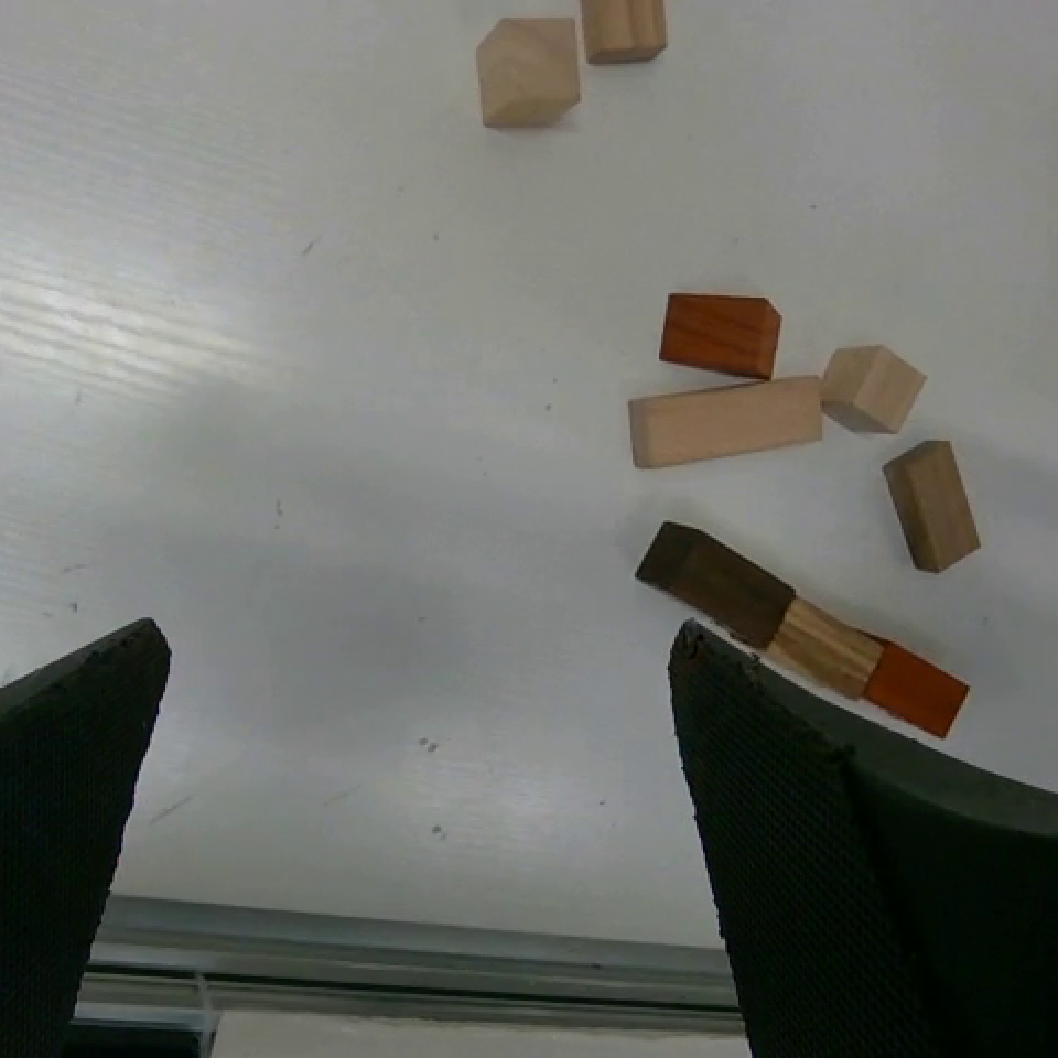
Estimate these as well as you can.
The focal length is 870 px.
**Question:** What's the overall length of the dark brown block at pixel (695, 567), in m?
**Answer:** 0.066

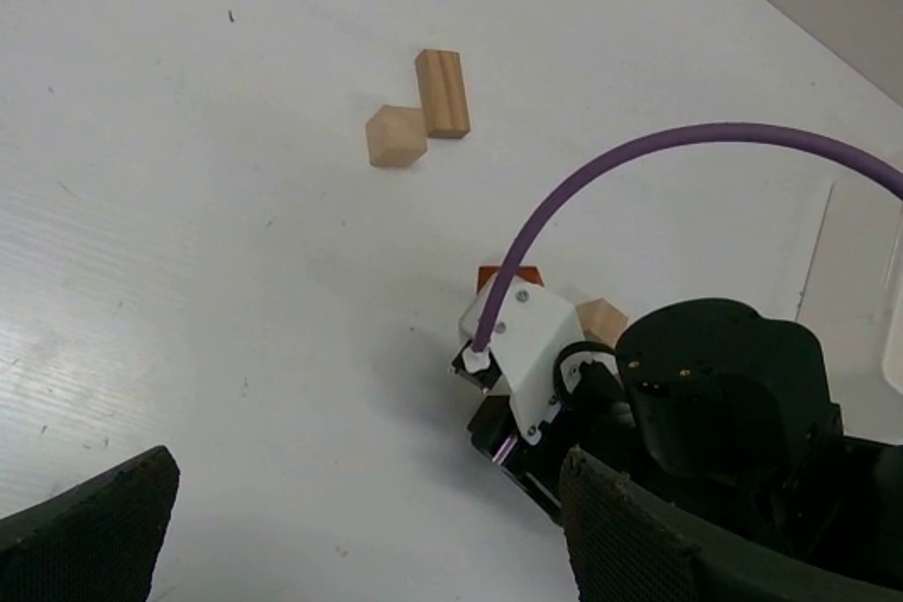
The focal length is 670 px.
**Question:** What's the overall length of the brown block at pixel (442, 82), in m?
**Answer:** 0.061

